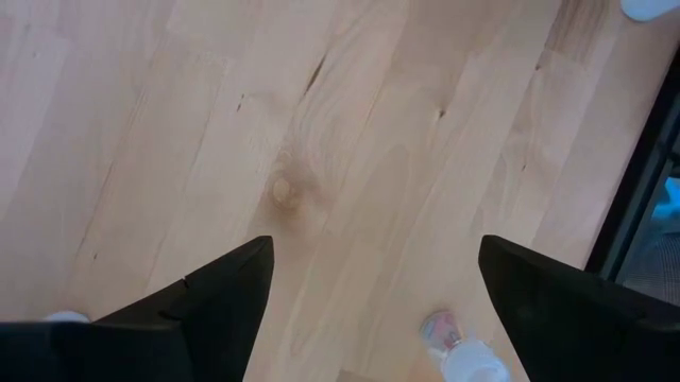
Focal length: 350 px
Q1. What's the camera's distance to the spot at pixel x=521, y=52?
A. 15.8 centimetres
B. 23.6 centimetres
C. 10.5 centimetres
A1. B

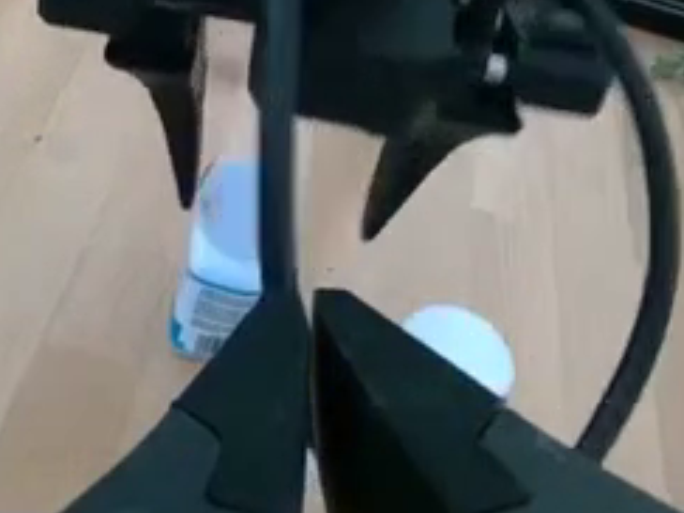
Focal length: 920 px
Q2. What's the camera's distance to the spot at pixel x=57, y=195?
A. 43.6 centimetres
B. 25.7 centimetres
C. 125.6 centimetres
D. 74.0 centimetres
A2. A

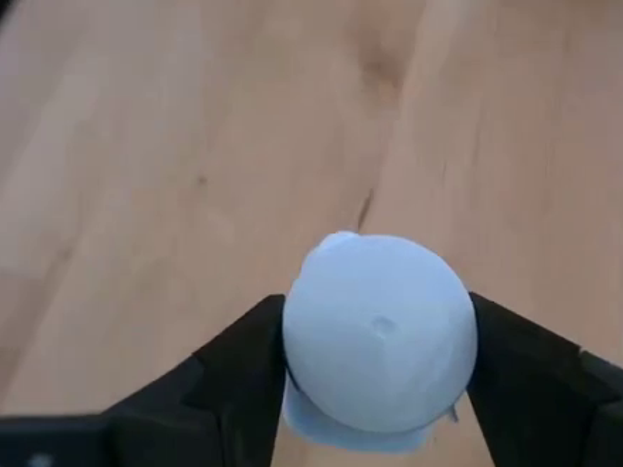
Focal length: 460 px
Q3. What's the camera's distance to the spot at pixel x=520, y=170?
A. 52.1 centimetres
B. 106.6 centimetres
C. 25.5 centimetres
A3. C

